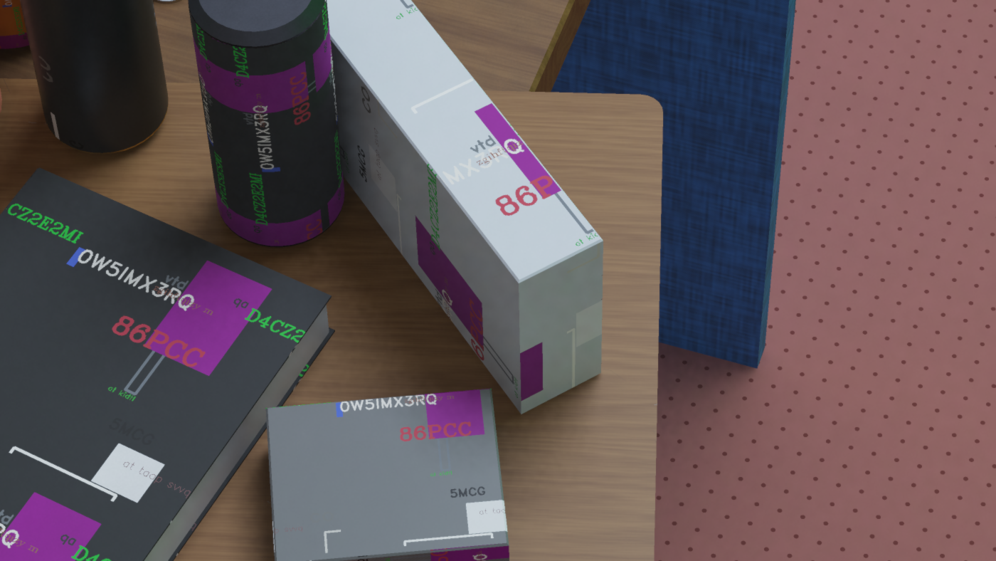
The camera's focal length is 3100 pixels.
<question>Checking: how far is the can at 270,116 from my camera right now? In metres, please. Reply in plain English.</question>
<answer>About 1.21m.</answer>
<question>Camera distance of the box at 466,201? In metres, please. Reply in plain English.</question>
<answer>Estimated at 1.18m.</answer>
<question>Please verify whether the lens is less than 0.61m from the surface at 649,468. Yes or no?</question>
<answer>No.</answer>
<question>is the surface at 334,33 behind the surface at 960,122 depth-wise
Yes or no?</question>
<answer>No.</answer>
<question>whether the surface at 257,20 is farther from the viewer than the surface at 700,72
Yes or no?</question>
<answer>No.</answer>
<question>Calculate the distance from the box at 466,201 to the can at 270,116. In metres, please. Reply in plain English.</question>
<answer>About 0.09m apart.</answer>
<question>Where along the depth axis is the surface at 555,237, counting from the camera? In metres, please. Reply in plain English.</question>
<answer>It's about 1.17m away.</answer>
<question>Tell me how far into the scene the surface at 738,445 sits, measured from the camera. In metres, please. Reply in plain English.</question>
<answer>It's 2.20m away.</answer>
